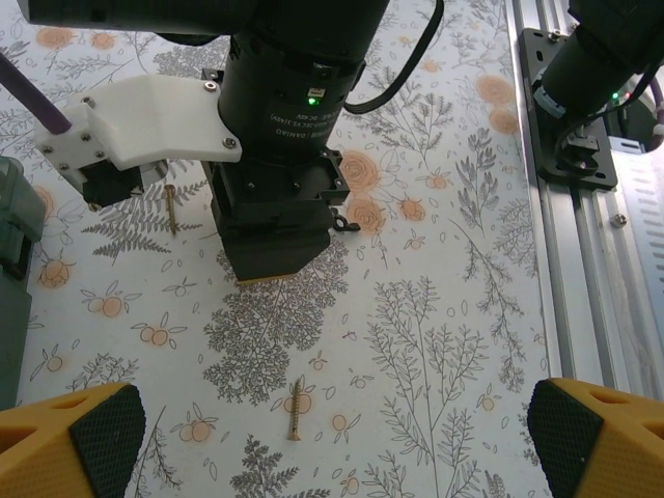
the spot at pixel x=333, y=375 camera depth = 255 millimetres
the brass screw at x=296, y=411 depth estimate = 240 millimetres
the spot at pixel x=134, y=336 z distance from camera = 249 millimetres
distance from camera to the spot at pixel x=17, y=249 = 227 millimetres
